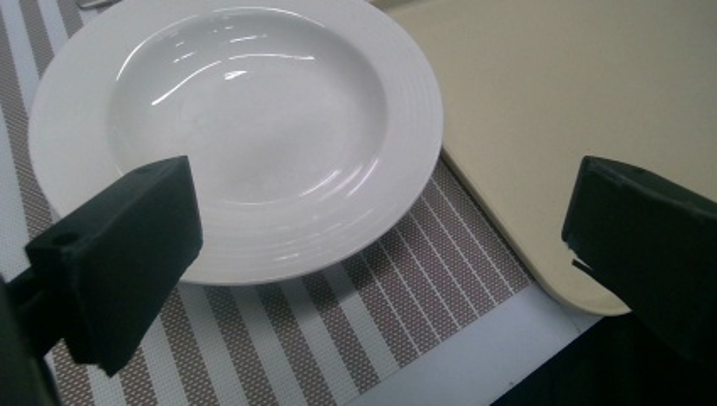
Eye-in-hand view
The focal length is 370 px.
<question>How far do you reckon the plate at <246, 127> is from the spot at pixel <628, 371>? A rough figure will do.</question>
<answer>248 millimetres</answer>
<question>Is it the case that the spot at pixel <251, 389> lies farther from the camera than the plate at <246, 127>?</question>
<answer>no</answer>
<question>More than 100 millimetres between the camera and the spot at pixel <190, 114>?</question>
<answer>yes</answer>
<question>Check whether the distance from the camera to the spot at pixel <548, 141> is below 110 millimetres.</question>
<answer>no</answer>
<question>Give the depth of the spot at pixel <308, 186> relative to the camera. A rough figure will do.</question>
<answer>208 millimetres</answer>
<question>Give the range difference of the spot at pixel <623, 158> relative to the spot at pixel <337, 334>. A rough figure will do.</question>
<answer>70 millimetres</answer>
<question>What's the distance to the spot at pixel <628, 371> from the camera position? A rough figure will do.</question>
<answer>187 millimetres</answer>
